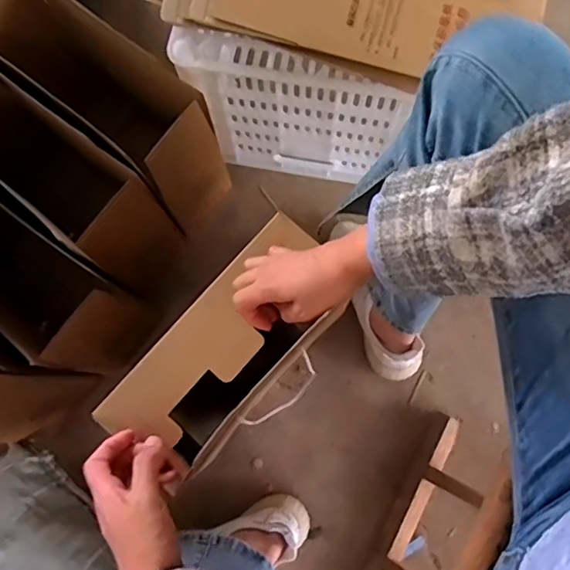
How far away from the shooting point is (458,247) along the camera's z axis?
0.39m

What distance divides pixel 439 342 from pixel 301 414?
24.9 centimetres

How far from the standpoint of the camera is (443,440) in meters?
0.83

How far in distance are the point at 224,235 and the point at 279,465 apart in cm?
38.4

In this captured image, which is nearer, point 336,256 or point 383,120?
point 336,256

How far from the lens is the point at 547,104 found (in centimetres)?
38.8

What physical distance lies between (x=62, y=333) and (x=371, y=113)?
46.9cm

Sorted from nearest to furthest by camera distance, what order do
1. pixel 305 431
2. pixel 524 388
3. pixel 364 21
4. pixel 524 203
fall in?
1. pixel 524 203
2. pixel 524 388
3. pixel 364 21
4. pixel 305 431

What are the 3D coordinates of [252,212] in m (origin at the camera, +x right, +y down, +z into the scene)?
(-0.054, -0.123, 0.932)

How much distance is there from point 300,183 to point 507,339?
523 mm

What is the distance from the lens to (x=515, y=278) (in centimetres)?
37.6

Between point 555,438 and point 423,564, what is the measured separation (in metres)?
0.47

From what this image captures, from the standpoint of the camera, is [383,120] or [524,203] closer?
[524,203]

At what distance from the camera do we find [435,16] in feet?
2.04

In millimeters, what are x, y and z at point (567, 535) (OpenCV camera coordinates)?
(195, 174, 382)

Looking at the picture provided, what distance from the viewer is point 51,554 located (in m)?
0.71

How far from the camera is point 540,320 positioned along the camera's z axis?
0.44m

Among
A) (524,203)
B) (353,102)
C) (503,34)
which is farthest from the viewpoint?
(353,102)

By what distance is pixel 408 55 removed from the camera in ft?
2.02

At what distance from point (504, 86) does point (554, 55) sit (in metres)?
0.04

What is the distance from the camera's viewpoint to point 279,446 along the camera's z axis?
86.0cm

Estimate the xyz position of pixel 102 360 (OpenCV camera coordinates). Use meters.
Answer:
(-0.252, 0.104, 0.760)

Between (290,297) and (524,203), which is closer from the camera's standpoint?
(524,203)
